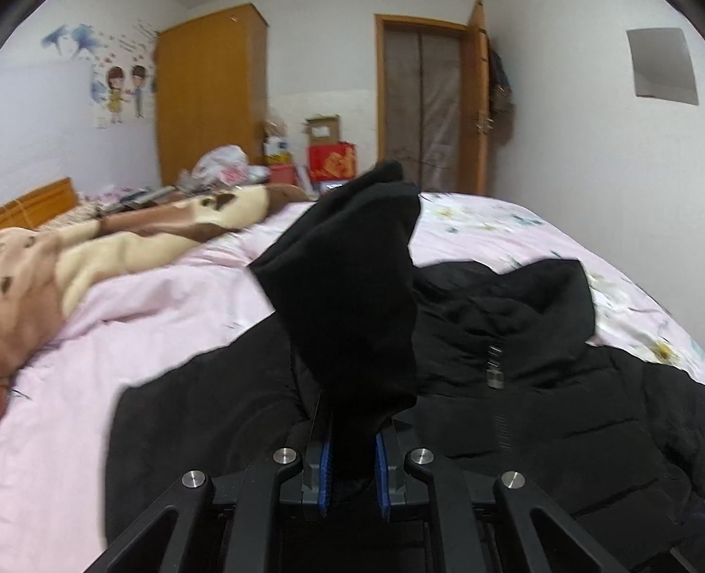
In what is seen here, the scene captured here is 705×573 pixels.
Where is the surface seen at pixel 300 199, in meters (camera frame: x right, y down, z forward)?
(-0.178, -0.303, 1.000)

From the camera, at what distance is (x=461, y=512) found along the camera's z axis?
0.049 meters

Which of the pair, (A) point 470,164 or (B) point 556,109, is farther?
(A) point 470,164

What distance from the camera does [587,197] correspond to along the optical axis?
1198 mm

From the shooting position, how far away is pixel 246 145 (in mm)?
1892

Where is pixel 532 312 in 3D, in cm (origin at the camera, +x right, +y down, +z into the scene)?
(21.6, 2.6, 31.3)

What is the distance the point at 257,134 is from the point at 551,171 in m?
2.046

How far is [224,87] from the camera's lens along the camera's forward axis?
1.662m

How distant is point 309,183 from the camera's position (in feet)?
7.847

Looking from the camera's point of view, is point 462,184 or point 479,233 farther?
point 462,184

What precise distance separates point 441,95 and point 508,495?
3.070 meters

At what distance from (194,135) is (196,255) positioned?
68.38 inches

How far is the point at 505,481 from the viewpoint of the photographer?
5.7 centimetres

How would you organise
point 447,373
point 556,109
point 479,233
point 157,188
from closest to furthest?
point 447,373 < point 479,233 < point 556,109 < point 157,188

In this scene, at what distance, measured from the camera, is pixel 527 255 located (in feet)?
1.884

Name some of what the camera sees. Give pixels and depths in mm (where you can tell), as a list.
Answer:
- sleeve [354, 296]
- bed [164, 320]: 465 mm

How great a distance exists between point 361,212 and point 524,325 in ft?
1.004

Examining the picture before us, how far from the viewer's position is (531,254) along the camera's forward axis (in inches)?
22.73
